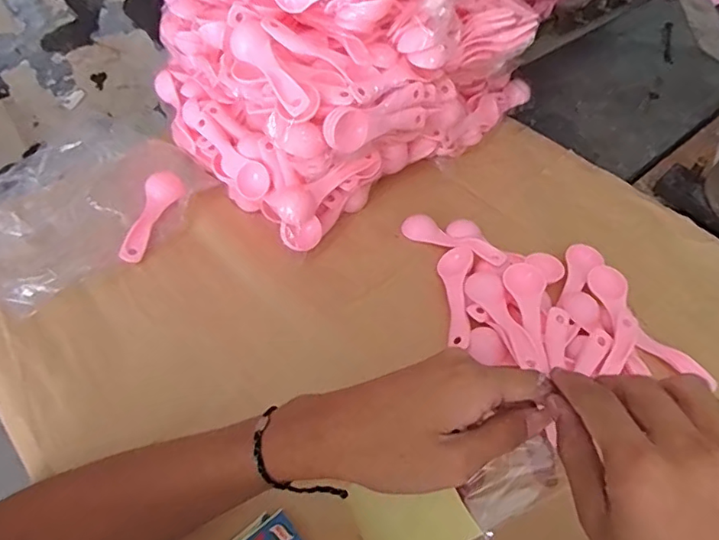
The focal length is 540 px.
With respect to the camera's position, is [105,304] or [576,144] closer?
[105,304]

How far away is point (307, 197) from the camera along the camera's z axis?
50.2 cm

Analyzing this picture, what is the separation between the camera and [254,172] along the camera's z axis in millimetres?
523

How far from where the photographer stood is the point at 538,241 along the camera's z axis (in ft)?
1.826

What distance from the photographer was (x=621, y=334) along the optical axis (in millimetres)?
442

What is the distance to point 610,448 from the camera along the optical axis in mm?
226

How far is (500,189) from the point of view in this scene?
0.592 metres

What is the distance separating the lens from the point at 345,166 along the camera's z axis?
1.683ft

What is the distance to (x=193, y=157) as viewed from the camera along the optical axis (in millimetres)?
573

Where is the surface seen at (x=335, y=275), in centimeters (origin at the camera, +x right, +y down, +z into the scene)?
(-2.2, 0.5, 50.9)

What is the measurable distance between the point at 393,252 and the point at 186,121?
25.5 centimetres

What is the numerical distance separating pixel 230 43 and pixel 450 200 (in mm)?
266

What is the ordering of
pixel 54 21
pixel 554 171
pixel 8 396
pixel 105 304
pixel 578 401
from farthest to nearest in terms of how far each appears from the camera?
1. pixel 54 21
2. pixel 554 171
3. pixel 105 304
4. pixel 8 396
5. pixel 578 401

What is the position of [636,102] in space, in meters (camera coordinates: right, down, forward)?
(0.384, -0.231, 0.720)

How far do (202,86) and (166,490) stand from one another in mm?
417

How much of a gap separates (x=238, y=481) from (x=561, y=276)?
12.99 inches

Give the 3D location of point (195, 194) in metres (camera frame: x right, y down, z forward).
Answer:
(-0.167, -0.078, 0.557)

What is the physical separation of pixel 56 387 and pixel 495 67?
519mm

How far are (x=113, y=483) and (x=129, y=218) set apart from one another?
27.9 centimetres

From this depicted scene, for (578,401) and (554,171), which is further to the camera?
(554,171)

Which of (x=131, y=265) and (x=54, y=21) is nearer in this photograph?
(x=131, y=265)

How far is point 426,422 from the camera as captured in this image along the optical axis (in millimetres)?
268

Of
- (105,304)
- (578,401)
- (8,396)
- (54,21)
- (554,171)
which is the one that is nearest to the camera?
(578,401)
